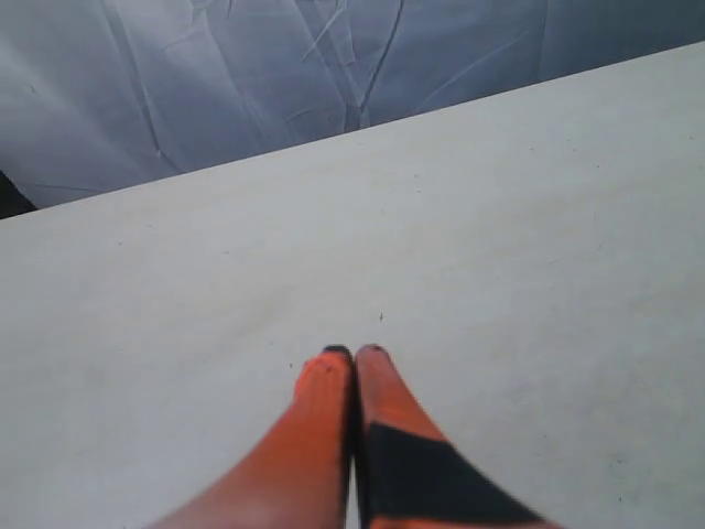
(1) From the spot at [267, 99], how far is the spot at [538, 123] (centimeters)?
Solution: Roughly 34.7 cm.
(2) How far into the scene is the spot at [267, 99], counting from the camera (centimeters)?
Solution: Roughly 72.3 cm.
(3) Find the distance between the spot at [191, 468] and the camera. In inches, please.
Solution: It's roughly 16.2 in from the lens.
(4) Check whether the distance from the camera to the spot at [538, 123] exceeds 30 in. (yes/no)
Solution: no
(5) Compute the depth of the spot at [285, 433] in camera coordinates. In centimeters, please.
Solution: Looks like 8.0 cm.
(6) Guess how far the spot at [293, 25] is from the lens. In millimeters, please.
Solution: Close to 653 mm.
